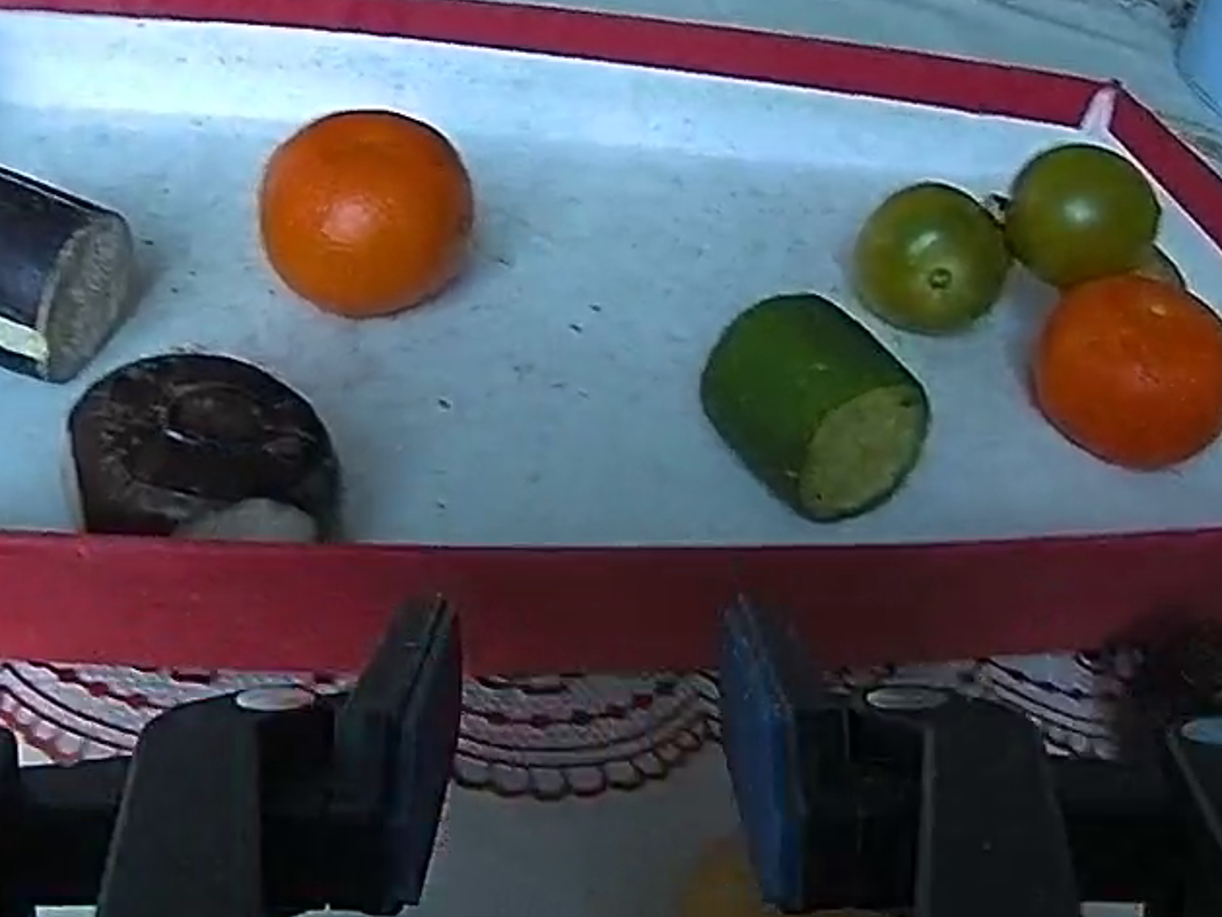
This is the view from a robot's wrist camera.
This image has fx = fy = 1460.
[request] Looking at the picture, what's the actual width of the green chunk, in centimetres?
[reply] About 4.2cm.
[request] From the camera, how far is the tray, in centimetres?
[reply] About 26.0cm.
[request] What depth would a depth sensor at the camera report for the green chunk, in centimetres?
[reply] About 24.5cm.
